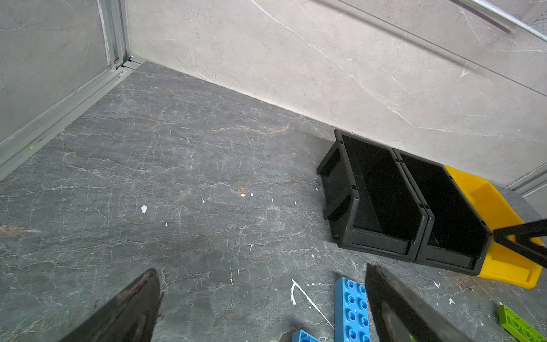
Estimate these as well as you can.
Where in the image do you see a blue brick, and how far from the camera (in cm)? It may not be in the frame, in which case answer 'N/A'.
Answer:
(352, 314), 25.3 cm
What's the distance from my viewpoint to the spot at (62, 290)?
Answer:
About 19.0 cm
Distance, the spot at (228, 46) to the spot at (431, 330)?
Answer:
About 52.4 cm
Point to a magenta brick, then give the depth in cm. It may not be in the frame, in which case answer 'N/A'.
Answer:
N/A
